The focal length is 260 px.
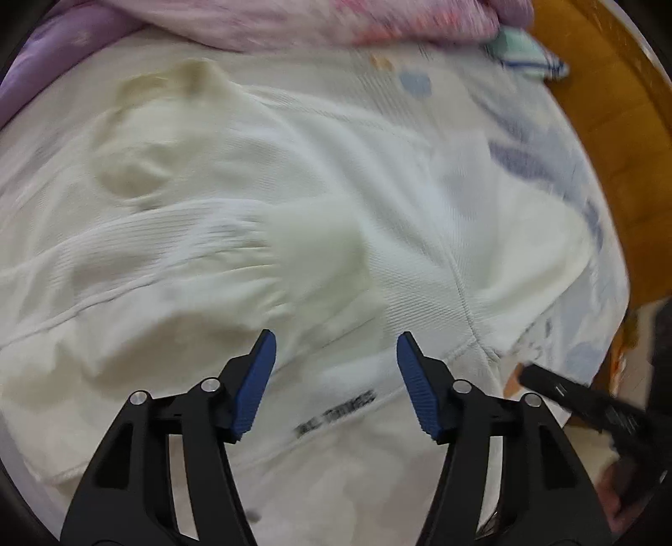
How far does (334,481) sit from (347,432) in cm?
4.4

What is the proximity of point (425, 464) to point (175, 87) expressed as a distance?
39.3 centimetres

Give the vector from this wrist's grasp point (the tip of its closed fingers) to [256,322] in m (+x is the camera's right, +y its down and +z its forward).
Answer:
(-0.047, -0.005, 0.013)

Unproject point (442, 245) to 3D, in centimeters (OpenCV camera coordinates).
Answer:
(8.6, -2.2, 19.9)

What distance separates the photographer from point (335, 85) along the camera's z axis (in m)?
0.21

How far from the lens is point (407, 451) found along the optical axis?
161 mm

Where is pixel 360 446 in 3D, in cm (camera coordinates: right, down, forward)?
(1.7, 12.6, 15.5)

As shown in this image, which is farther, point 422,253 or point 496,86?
point 496,86

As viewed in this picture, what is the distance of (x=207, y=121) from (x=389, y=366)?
23.1cm

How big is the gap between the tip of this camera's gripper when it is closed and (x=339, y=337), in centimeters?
3.4

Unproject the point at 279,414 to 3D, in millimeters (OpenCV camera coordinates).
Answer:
(-38, 93, 147)

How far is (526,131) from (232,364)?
59.0 centimetres

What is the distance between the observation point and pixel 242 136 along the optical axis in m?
0.17

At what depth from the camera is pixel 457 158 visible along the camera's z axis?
9.47 inches

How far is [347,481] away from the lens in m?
0.14

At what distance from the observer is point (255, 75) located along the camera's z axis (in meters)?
0.19

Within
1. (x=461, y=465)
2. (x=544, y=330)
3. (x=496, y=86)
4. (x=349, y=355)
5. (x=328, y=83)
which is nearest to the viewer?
(x=461, y=465)

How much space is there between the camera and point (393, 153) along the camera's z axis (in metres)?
0.21

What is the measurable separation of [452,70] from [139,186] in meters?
0.48

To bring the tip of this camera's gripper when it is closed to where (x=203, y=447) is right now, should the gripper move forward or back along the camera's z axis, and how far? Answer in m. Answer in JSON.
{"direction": "back", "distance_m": 0.082}

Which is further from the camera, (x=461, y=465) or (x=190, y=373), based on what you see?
(x=190, y=373)

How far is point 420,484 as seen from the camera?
0.16 meters

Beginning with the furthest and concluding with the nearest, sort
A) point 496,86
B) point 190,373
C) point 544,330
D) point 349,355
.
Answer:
point 496,86
point 544,330
point 349,355
point 190,373

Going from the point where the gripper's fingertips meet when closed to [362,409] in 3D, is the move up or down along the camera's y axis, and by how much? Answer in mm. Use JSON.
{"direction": "down", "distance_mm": 61}

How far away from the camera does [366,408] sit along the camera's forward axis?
16.1cm

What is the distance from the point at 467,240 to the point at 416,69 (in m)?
0.27

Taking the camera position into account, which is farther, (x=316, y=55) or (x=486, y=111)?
(x=486, y=111)
